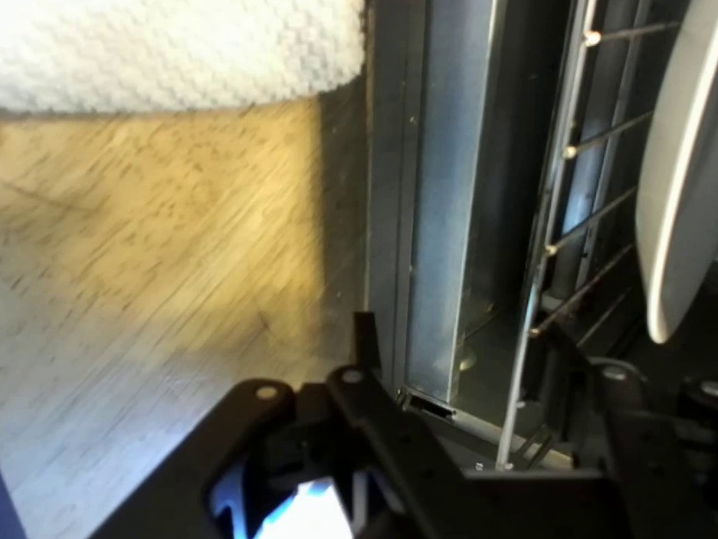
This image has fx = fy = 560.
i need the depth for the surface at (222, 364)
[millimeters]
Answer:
196mm
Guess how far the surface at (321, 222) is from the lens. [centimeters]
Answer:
21cm
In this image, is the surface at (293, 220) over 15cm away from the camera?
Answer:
yep
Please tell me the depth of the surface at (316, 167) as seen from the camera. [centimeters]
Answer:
20cm
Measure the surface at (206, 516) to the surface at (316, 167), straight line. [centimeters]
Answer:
14cm
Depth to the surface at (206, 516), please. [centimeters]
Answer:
8cm
